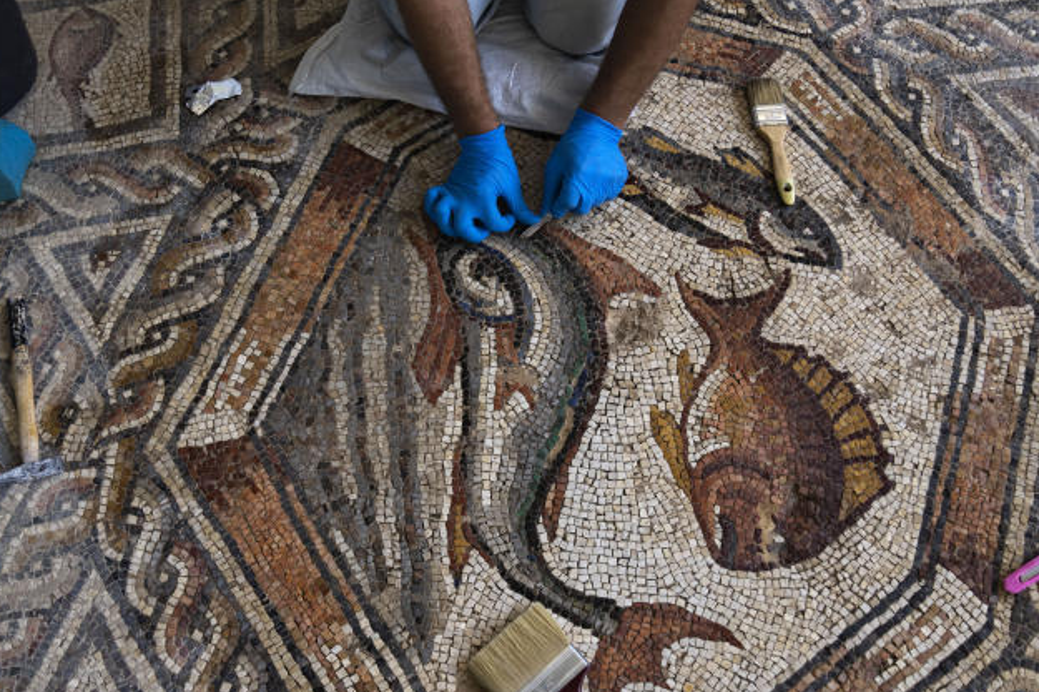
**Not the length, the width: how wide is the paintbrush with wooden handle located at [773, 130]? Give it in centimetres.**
4.3 centimetres, roughly.

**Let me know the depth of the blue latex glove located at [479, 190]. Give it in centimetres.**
Depth: 145.9 centimetres.

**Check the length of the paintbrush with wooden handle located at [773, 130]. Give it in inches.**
My estimate is 6.9 inches.

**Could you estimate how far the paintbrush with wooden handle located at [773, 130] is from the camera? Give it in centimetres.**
It's 156.3 centimetres away.

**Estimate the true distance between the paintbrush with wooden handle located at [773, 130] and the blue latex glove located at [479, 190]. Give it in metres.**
That's roughly 0.423 metres.

